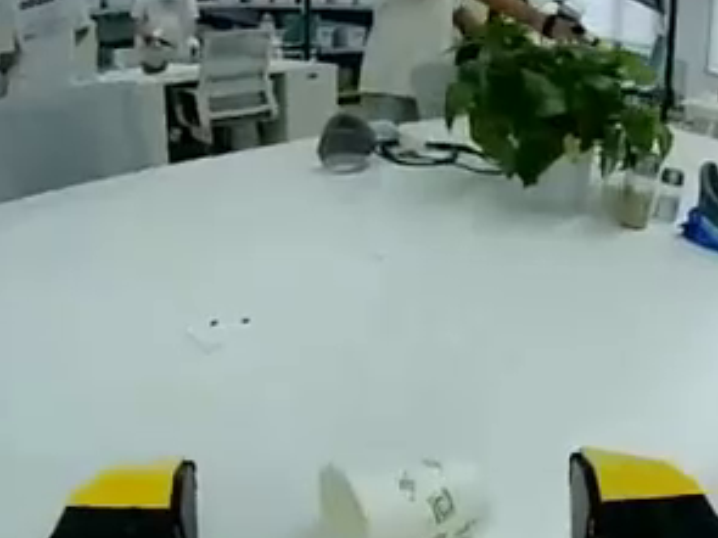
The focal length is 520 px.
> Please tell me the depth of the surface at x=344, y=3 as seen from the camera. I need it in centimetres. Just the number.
519.9
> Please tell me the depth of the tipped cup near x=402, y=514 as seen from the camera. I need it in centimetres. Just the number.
24.9
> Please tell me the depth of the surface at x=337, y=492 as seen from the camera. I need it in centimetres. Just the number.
27.5
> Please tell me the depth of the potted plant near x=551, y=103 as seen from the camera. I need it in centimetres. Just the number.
66.8
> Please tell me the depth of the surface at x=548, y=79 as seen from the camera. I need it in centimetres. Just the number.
69.0
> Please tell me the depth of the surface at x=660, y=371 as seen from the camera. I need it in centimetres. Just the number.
43.4
